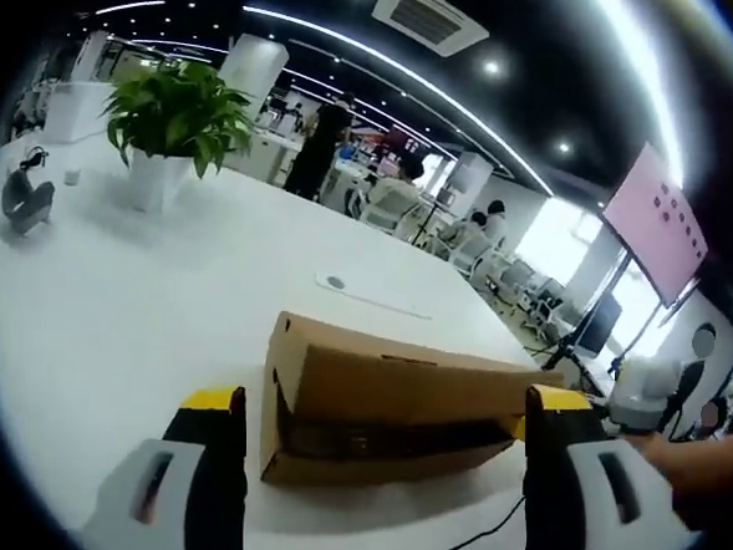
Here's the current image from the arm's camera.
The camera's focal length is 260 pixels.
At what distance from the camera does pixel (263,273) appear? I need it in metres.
0.456

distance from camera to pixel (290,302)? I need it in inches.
16.8

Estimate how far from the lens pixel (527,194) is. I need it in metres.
5.087

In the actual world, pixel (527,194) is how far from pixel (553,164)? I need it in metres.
1.369

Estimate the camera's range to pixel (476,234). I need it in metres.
2.848

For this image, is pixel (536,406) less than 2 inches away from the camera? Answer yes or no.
No

